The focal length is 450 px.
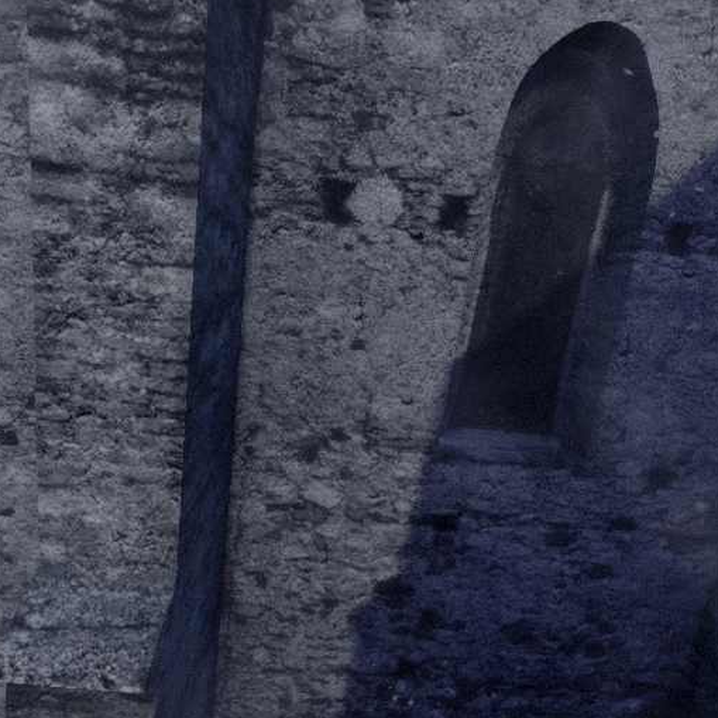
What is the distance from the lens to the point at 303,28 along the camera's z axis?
8.70ft

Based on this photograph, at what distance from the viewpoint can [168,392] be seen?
6.06 ft

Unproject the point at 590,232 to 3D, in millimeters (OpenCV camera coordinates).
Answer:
(1615, -880, 3287)

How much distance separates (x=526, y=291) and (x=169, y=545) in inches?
110

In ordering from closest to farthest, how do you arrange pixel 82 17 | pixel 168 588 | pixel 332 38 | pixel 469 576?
pixel 82 17, pixel 168 588, pixel 332 38, pixel 469 576

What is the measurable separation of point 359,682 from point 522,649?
131 centimetres

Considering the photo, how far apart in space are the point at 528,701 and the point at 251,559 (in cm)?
254

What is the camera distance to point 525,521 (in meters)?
3.27

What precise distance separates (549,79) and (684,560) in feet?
11.7

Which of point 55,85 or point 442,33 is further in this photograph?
point 442,33

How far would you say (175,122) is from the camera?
5.64 feet

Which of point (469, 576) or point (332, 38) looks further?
point (469, 576)

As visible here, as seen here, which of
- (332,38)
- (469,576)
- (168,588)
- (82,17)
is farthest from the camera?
(469,576)

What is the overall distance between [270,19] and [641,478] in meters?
3.79

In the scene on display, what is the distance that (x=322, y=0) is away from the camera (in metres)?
2.64

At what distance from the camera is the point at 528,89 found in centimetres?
310

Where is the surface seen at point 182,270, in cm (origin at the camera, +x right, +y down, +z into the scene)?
(-70, -35, 179)

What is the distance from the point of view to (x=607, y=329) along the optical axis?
3.16 m

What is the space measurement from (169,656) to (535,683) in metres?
3.01

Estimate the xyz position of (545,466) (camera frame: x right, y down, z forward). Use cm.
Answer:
(131, 76, 320)

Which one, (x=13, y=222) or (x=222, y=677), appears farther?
(x=222, y=677)

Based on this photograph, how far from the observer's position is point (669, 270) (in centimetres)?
301

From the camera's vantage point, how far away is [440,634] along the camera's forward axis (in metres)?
3.39
